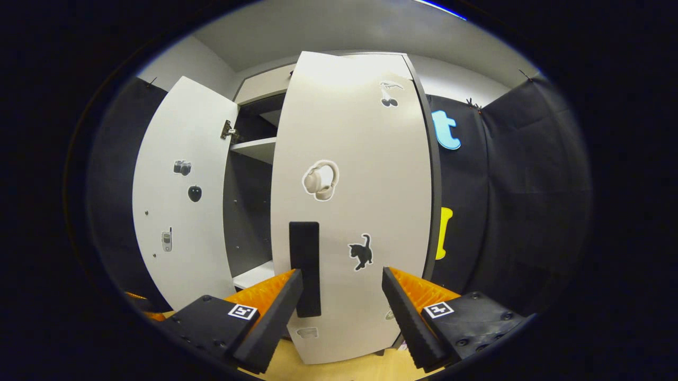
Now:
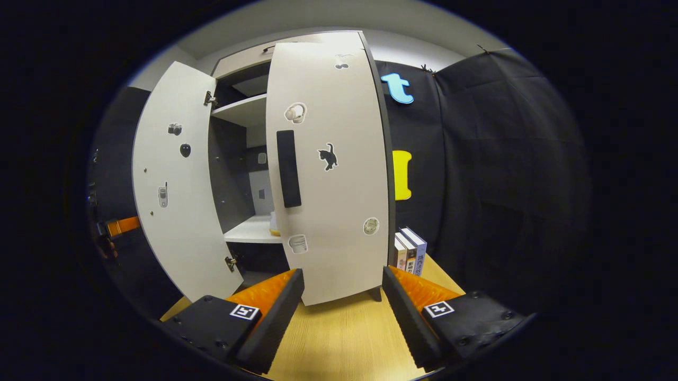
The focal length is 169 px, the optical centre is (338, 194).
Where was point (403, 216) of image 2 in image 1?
[435, 273]
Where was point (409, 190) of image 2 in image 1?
[444, 250]
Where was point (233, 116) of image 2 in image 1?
[258, 153]
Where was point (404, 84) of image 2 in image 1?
[451, 125]
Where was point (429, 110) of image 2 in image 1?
[476, 157]
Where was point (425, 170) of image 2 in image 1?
[463, 229]
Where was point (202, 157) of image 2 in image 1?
[215, 202]
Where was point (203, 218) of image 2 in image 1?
[210, 265]
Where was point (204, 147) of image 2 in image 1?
[219, 190]
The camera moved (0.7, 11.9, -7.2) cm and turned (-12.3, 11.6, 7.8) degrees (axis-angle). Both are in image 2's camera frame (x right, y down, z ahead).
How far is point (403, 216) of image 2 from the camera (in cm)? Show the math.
Same point in image 1: (435, 273)
Lens distortion: too large to triangulate
Depth ≈ 96.3 cm
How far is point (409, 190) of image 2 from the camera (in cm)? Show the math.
Same point in image 1: (444, 250)
Lens distortion: too large to triangulate
Depth ≈ 94.9 cm
